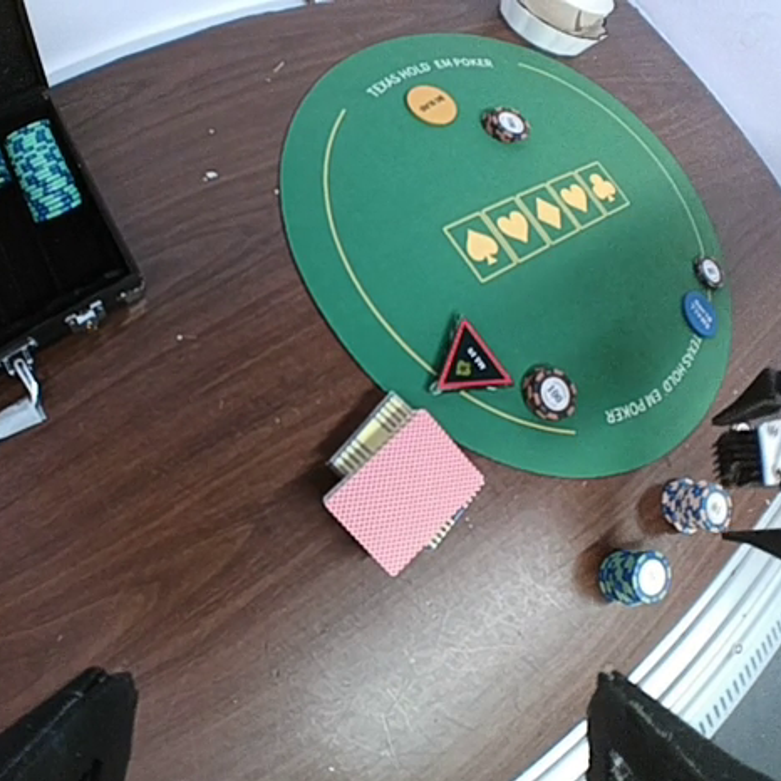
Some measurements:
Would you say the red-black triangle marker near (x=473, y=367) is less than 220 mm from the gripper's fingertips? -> No
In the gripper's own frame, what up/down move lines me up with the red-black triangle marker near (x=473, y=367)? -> Down by 47 mm
